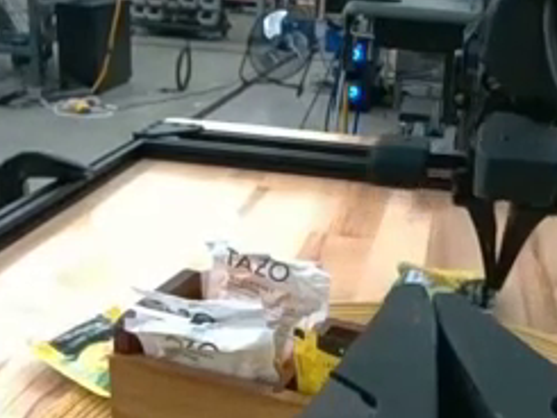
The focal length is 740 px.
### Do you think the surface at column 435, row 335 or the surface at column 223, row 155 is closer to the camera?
the surface at column 435, row 335

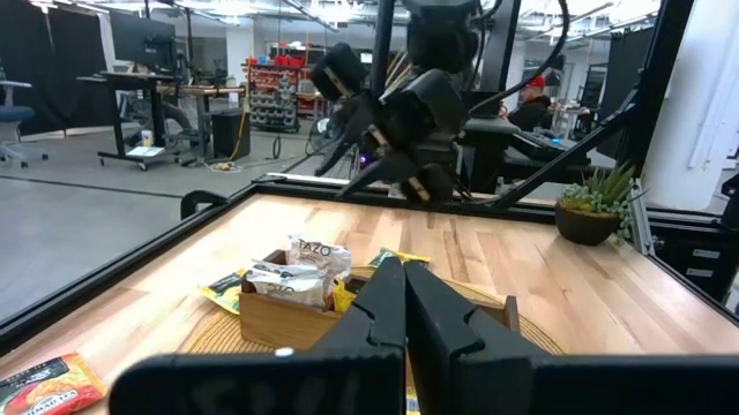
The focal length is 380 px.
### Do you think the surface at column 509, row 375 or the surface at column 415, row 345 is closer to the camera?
the surface at column 509, row 375

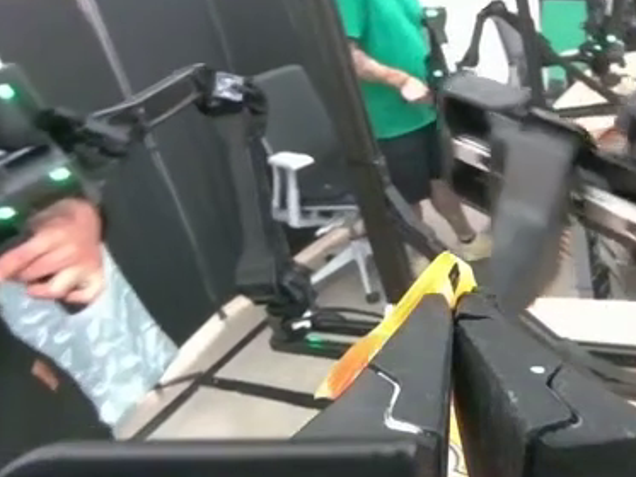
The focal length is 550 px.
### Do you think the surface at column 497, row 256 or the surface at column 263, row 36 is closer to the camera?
the surface at column 497, row 256

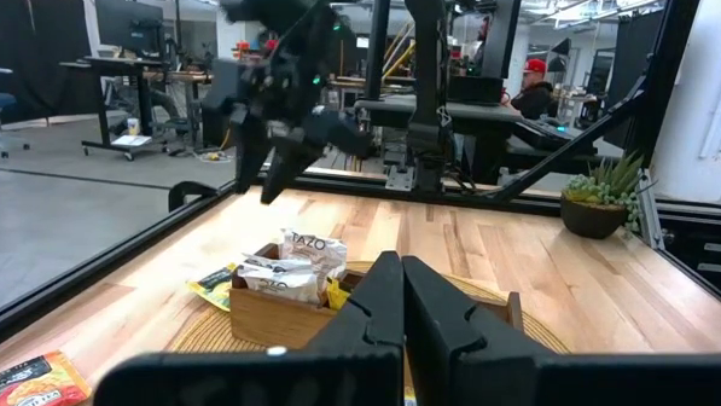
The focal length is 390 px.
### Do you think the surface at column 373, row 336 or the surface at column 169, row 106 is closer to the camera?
the surface at column 373, row 336

